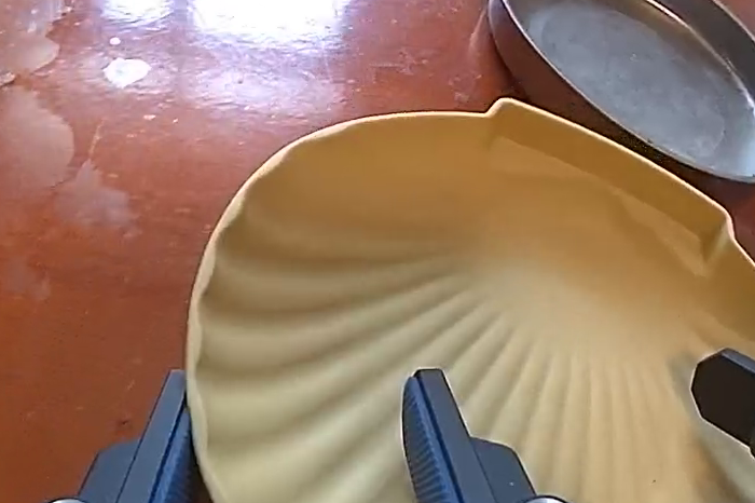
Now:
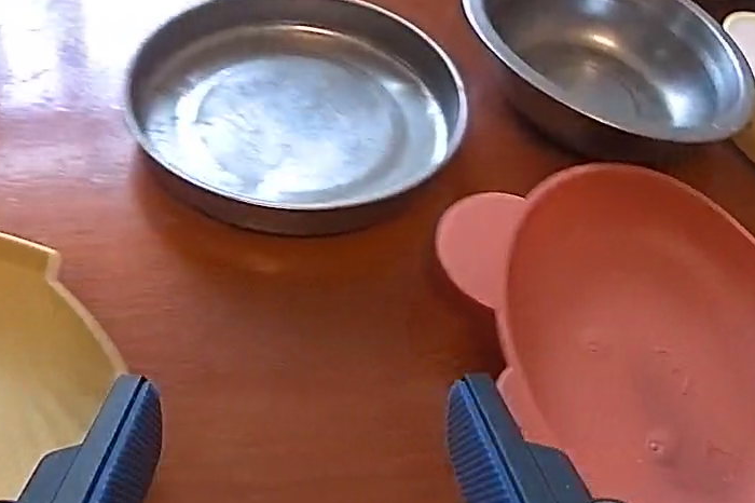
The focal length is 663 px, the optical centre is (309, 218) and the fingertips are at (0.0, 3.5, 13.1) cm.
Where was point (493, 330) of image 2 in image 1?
out of view
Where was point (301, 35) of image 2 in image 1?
out of view
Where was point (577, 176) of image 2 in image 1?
out of view
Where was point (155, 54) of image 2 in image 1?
out of view
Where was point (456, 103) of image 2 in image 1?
out of view
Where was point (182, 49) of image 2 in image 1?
out of view
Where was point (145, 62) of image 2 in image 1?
out of view
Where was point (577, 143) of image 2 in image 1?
out of view
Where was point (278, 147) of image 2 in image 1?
[627, 98]
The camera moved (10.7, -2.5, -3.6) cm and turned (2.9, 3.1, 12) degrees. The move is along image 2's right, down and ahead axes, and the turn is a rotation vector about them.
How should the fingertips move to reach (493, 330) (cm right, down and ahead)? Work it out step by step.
Match in image 1: out of view, so can't triangulate
Estimated depth ≈ 21.9 cm
Right of the camera ≈ 6.3 cm
Down from the camera ≈ 3.8 cm
From the fingertips = (right, down, depth) - fingertips = (6.3, 3.8, 21.9) - (0.0, 3.5, 13.1) = (6.3, 0.3, 8.8) cm
Would the fingertips close on that exact spot? no
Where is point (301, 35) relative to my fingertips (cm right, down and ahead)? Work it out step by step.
Match in image 1: out of view, so can't triangulate
Estimated depth ≈ 30.5 cm
Right of the camera ≈ -0.4 cm
Down from the camera ≈ -8.6 cm
From the fingertips = (right, down, depth) - fingertips = (-0.4, -8.6, 30.5) - (0.0, 3.5, 13.1) = (-0.4, -12.1, 17.4) cm
Would the fingertips close on that exact spot? no
